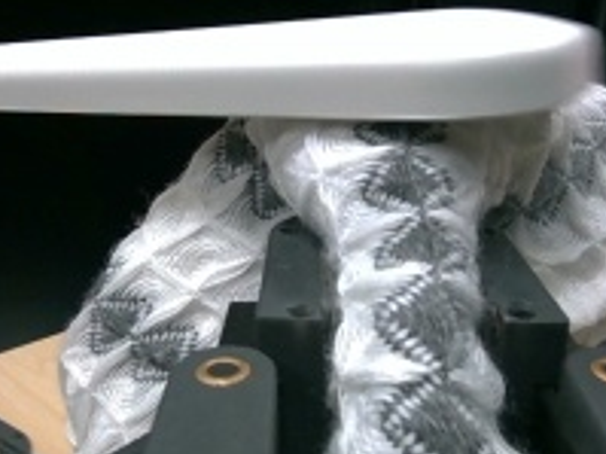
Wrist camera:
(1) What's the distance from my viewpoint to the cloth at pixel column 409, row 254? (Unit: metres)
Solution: 0.076 m
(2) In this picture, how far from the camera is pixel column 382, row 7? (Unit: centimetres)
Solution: 168.9 cm
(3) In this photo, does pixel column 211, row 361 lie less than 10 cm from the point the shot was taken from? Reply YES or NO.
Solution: YES
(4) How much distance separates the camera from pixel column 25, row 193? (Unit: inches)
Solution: 50.9 in
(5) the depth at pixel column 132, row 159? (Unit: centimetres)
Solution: 142.6 cm
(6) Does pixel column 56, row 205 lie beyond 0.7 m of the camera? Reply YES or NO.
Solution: YES
